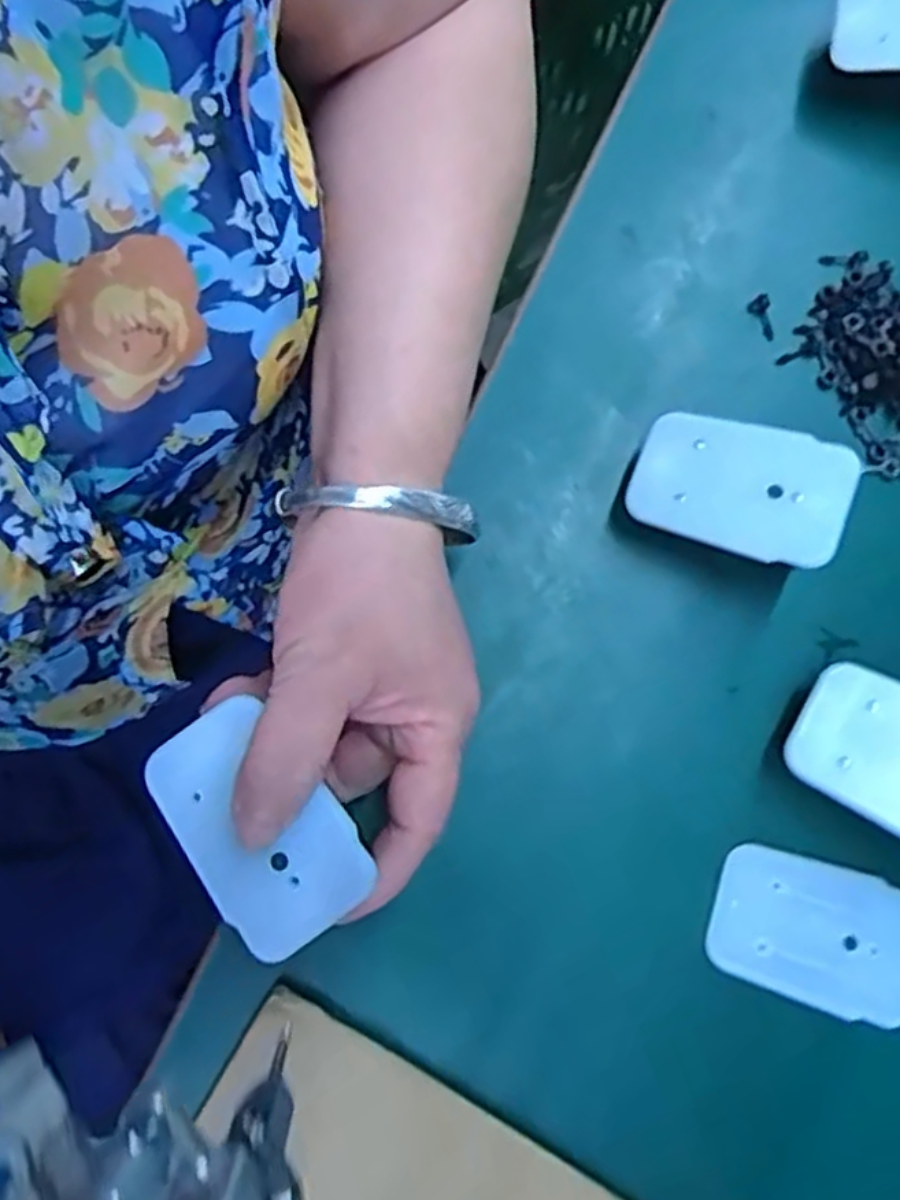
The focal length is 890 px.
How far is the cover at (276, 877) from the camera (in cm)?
25.7
